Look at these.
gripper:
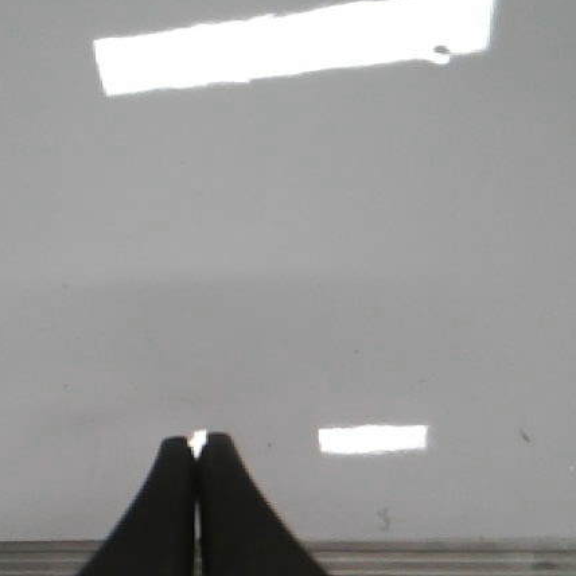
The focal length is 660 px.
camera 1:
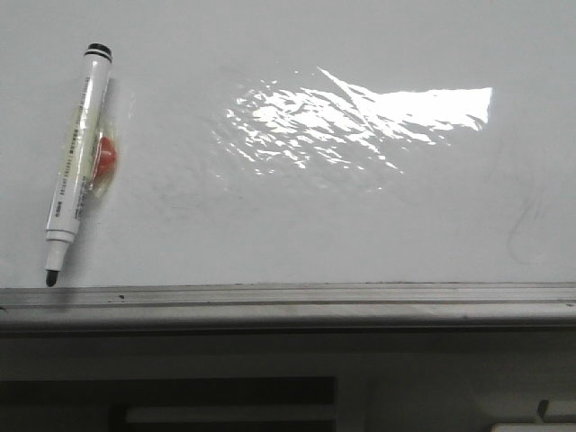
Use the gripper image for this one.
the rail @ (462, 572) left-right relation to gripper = right
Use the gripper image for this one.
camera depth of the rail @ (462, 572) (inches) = 6
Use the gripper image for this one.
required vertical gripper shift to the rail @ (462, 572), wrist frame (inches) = 2 down
